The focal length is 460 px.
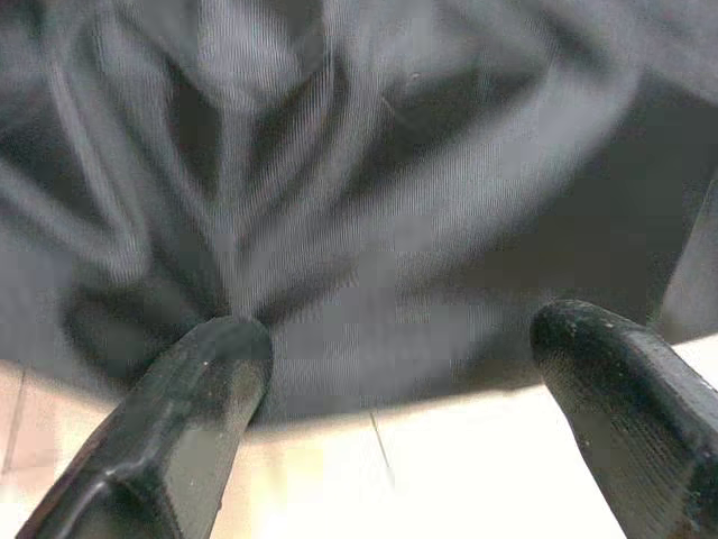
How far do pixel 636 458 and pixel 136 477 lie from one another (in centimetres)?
7.0

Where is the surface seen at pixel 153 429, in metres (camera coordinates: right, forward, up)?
(-0.027, 0.060, -0.021)

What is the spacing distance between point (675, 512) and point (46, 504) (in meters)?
0.079

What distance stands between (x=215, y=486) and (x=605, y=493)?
0.065m

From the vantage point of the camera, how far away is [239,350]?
3.30 inches

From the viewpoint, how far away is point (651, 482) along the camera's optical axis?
2.51 inches

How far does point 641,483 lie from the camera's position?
65 millimetres

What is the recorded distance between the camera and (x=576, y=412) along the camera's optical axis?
0.263ft

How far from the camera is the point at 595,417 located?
74 mm

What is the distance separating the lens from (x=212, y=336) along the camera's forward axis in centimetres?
7.9

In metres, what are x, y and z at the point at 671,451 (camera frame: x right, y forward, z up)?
(0.042, 0.061, -0.024)

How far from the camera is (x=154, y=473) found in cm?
5.8

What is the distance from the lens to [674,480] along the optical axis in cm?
6.0

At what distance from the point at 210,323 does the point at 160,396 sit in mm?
21

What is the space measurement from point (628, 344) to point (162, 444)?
7.2 centimetres

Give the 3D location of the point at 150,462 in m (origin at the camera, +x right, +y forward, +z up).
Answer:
(-0.027, 0.058, -0.024)

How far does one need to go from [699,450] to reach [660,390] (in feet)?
0.036

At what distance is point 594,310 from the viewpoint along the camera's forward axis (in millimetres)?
89
